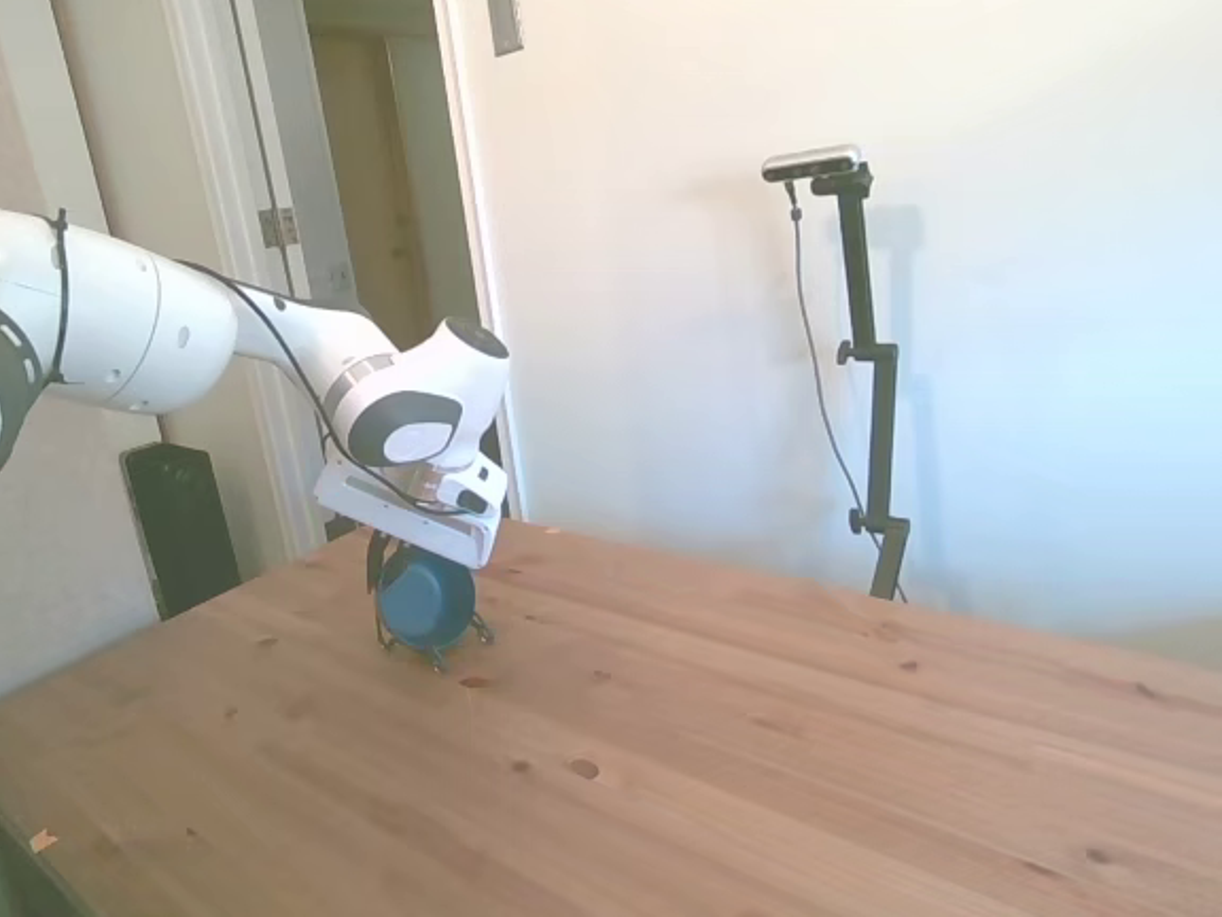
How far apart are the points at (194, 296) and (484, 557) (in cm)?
43.9
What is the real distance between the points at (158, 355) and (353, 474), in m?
0.358
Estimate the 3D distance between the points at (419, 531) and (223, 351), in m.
0.367
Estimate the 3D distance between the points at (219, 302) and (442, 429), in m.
0.239
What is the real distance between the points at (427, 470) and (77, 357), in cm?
37.3
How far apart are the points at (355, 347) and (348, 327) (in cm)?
2.8
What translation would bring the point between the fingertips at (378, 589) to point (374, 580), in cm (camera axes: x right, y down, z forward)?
-0.1, -1.4, -2.0
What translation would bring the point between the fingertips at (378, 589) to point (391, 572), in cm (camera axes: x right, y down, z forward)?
2.0, -2.5, -2.9
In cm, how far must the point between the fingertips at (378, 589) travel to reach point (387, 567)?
4.5
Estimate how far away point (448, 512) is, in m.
0.853
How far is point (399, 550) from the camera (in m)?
0.907
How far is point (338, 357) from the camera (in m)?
0.742
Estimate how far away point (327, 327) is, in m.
0.763
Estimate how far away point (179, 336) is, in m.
0.532
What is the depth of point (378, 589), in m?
0.936
